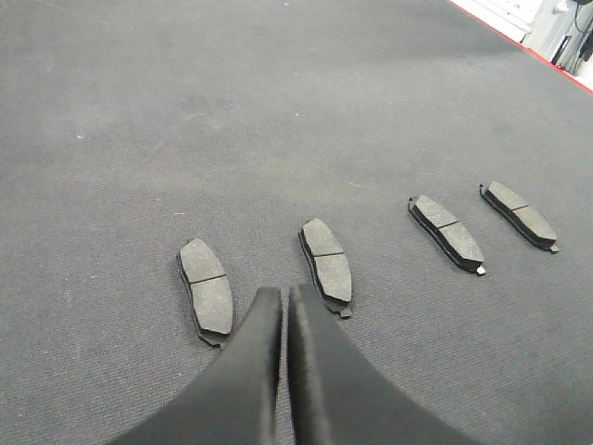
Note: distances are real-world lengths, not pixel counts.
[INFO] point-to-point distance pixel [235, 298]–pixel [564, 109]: 27 in
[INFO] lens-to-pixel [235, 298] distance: 16 in
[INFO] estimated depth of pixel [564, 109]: 31 in
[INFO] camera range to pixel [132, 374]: 13 in
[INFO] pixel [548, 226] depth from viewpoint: 20 in
